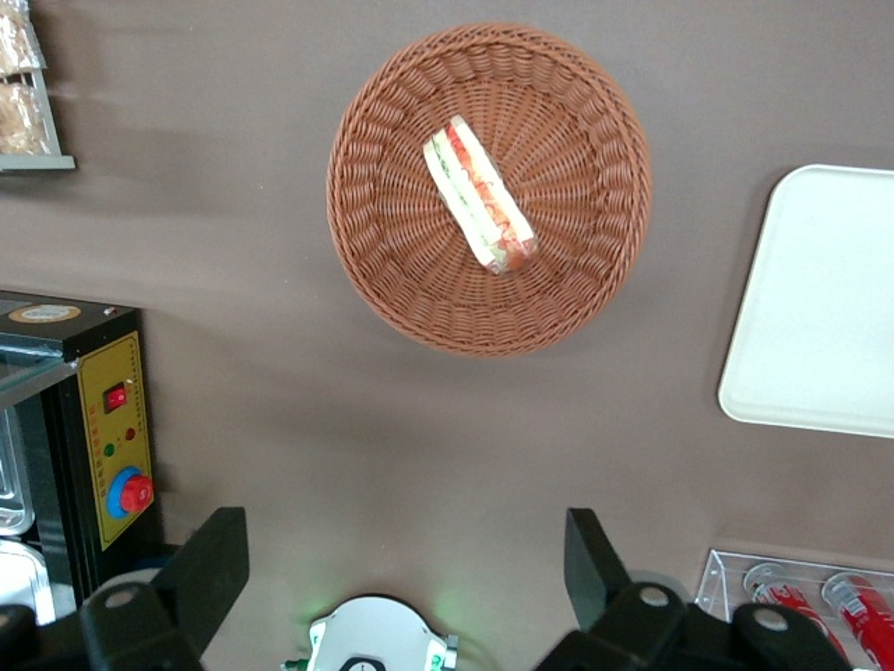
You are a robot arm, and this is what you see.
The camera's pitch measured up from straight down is 19°.
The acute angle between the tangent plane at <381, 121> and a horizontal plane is 61°.
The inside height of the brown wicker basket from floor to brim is 1.8 in.
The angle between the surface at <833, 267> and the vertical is 89°.
